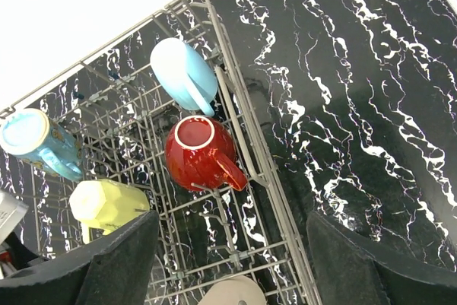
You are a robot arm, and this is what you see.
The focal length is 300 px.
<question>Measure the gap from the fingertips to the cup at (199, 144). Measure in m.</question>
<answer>0.268 metres</answer>
